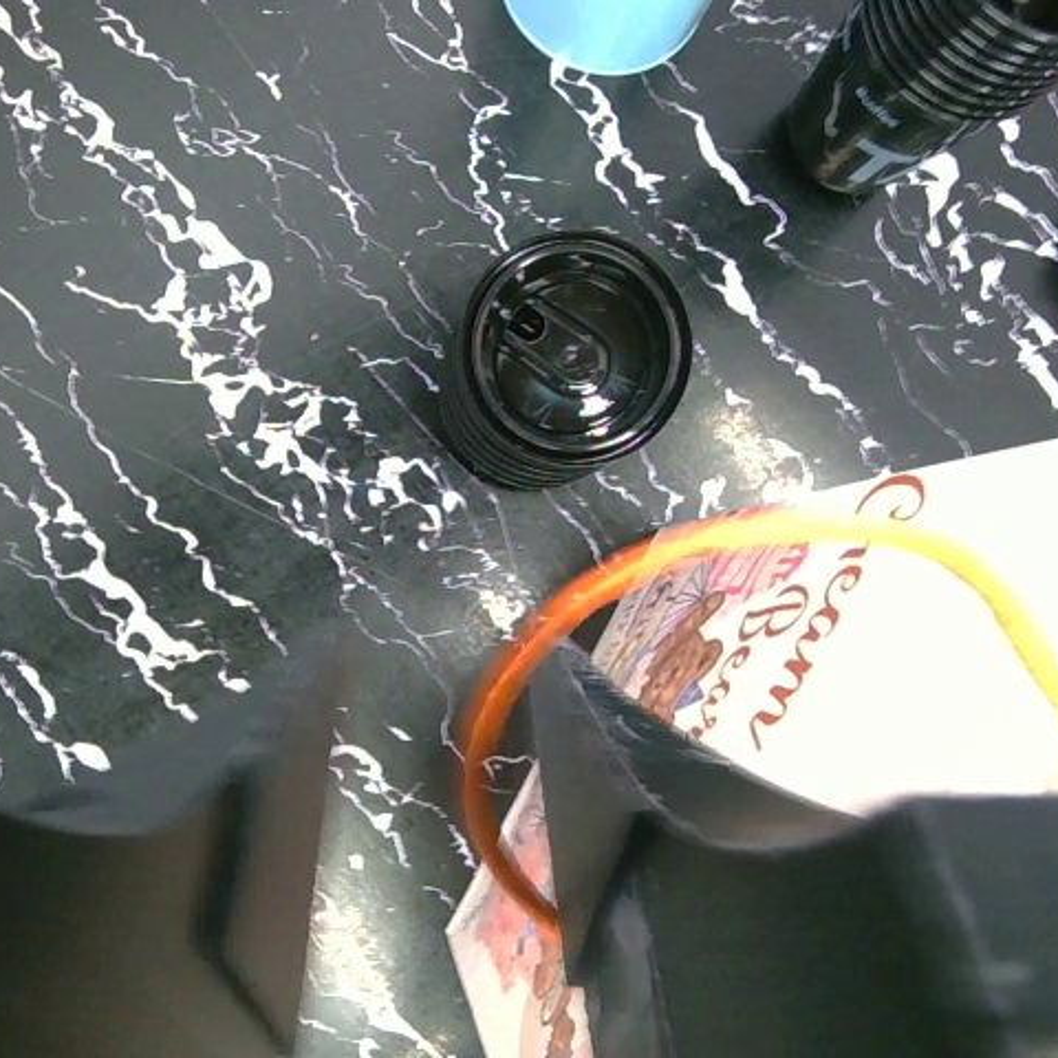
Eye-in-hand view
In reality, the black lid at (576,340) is 3.4 in wide.
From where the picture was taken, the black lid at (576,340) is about 13.4 in away.
